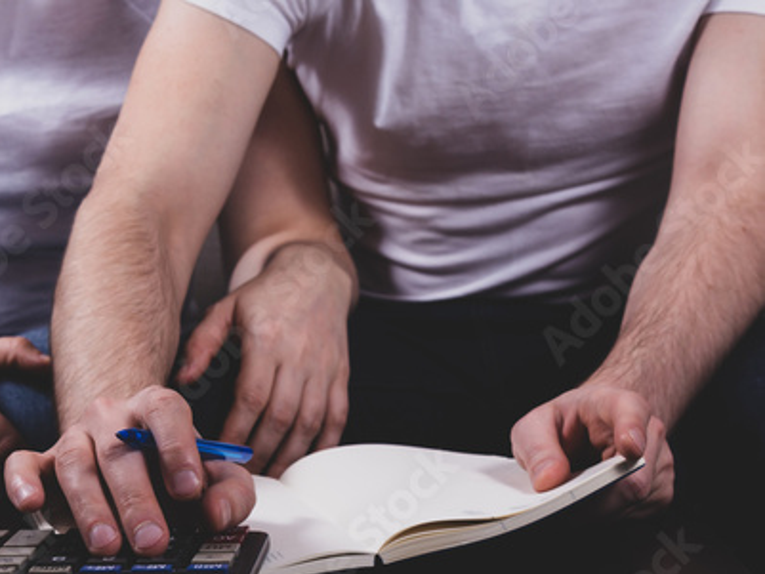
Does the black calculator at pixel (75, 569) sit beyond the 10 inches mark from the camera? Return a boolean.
true
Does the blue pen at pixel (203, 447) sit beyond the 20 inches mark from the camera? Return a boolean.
true
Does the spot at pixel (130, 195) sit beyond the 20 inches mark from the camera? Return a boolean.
true
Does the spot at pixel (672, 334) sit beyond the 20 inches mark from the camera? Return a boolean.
true
